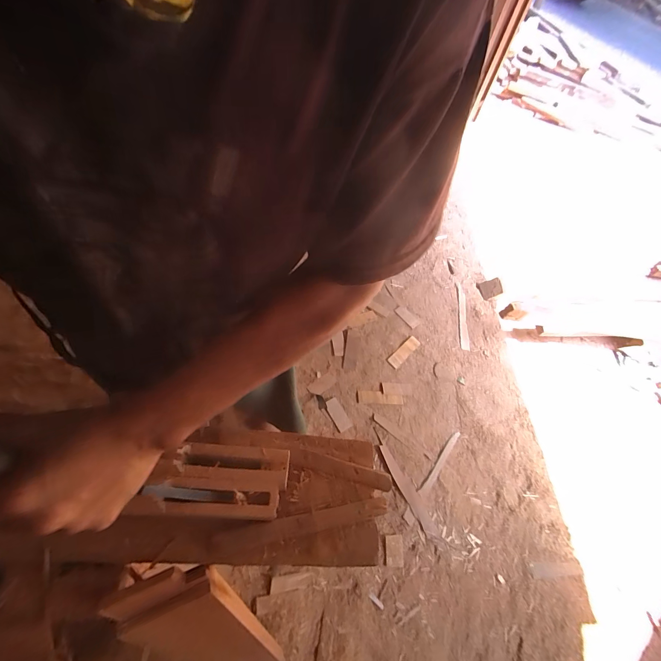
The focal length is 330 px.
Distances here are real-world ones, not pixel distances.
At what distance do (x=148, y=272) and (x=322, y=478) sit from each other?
0.356m

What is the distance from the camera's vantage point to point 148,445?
0.949 ft

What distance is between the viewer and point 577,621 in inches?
36.53

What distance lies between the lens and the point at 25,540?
1.270 feet

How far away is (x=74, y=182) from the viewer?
0.172m

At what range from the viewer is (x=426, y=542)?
1.052m

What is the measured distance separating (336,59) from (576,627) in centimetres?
141.8

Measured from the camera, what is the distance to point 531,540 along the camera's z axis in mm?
1053

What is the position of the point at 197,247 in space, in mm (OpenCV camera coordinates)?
(-86, -55, 221)

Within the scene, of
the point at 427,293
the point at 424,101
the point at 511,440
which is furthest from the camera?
the point at 427,293

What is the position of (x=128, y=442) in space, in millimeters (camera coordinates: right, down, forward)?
(-161, 89, 279)

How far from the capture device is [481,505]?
3.697ft

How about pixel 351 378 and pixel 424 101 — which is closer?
pixel 424 101

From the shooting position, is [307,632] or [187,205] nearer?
[187,205]

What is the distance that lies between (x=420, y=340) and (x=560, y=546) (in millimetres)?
861

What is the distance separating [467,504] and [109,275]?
1.263 metres

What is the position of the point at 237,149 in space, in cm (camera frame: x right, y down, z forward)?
(-4.8, -9.4, 17.2)

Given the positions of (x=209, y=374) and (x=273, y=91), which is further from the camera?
(x=209, y=374)

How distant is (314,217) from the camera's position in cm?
22.7

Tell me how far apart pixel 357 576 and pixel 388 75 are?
3.758 ft

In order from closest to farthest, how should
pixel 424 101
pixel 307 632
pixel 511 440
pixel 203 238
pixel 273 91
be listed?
pixel 273 91, pixel 424 101, pixel 203 238, pixel 307 632, pixel 511 440

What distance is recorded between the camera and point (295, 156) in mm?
186

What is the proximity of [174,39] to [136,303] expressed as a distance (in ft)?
0.589
